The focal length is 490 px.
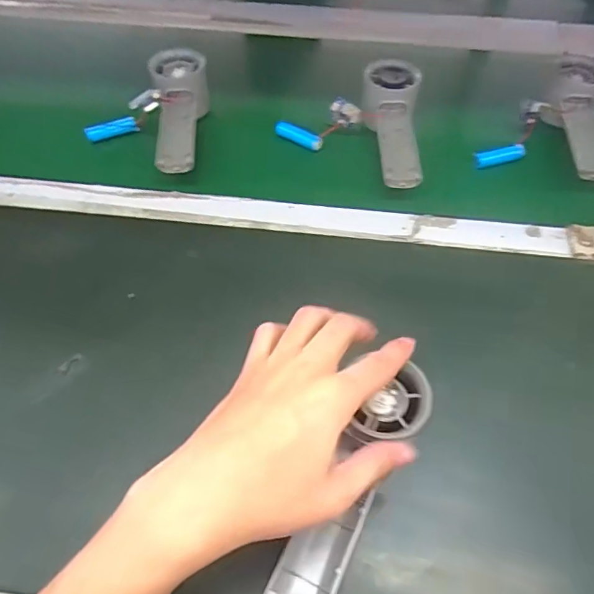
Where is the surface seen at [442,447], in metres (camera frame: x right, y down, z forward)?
(0.150, 0.155, 0.507)

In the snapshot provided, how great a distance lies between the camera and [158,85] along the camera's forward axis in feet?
1.729

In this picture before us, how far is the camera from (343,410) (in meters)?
0.244

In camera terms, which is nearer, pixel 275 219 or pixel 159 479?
pixel 159 479

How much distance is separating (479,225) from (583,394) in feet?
0.622

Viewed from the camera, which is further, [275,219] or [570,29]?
[570,29]

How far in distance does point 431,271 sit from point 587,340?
0.162 m

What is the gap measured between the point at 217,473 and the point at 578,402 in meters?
0.389

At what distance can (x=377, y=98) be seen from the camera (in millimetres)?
513

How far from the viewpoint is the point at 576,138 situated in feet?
1.586

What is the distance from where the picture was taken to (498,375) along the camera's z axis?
507 mm

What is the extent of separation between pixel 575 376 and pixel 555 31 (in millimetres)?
498

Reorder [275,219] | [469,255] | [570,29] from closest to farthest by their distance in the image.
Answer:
[275,219]
[469,255]
[570,29]

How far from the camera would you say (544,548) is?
0.445 metres

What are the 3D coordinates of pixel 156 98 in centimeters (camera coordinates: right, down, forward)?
(-14.5, -20.5, 50.8)

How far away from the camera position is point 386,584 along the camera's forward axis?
295mm

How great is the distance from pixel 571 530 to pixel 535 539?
3.2cm

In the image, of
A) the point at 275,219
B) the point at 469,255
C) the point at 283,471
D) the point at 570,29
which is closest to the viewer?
the point at 283,471

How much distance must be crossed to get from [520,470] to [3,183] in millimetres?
584

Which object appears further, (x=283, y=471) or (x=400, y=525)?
(x=400, y=525)

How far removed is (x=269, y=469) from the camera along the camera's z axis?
8.81 inches

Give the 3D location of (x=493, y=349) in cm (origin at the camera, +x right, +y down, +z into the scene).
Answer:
(20.5, 5.5, 51.2)

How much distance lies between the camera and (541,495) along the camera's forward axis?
0.463 metres
